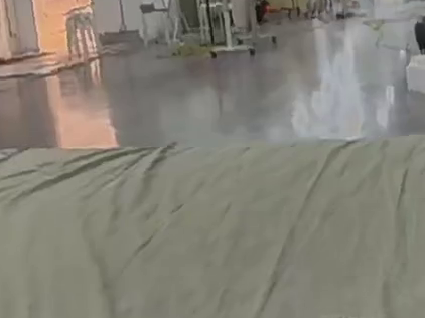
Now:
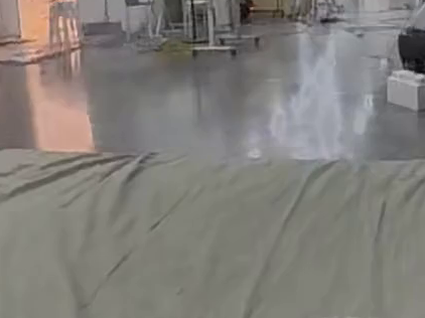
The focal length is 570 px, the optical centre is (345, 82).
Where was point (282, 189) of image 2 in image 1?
[304, 167]
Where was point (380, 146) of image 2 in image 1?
[402, 131]
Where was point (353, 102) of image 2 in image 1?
[374, 93]
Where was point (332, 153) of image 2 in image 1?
[354, 137]
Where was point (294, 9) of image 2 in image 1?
[310, 7]
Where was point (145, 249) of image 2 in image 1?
[170, 228]
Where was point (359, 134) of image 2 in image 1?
[381, 124]
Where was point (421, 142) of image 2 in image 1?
out of view
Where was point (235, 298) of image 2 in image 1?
[260, 267]
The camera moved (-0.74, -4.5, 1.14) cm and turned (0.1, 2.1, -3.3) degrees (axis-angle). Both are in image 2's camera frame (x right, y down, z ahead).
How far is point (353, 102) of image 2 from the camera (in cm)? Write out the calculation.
Same point in image 1: (374, 93)
Lens distortion: small
Without the rotation = (374, 93) rotated by (-0.1, -2.1, 3.3) degrees = (352, 95)
Shift in y = 95 − 102 = -7 px, too small to triangulate
Depth by eye ≈ 377.9 cm
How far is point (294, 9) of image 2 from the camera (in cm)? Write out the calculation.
Same point in image 1: (310, 7)
Lens distortion: small
Without the rotation = (310, 7) rotated by (-0.1, -2.1, 3.3) degrees = (293, 5)
Shift in y = 5 − 9 = -4 px, too small to triangulate
Depth by eye ≈ 756.5 cm
